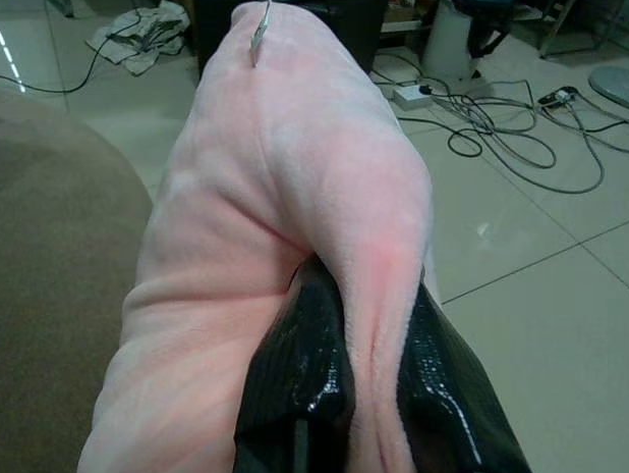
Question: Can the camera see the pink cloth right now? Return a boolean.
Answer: True

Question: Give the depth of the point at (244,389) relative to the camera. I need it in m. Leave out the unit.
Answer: 0.061

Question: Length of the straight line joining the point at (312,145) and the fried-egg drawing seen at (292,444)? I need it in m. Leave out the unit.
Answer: Not in this picture

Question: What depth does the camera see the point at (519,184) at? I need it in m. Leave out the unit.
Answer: 1.216

